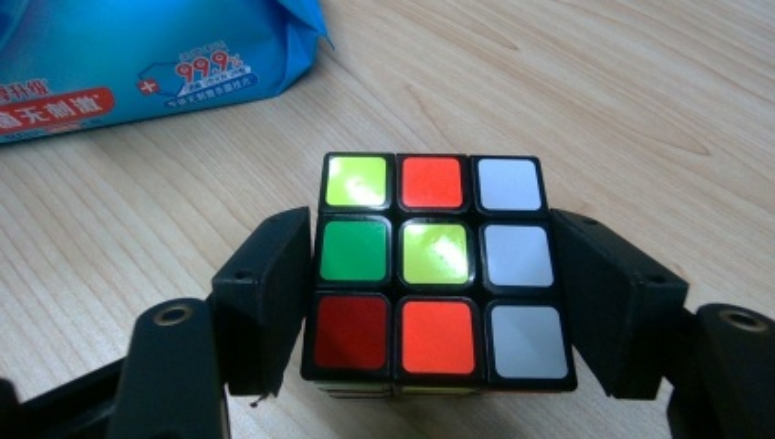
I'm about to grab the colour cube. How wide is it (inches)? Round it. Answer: Roughly 2 inches.
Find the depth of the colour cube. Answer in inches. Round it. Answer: Roughly 3 inches.
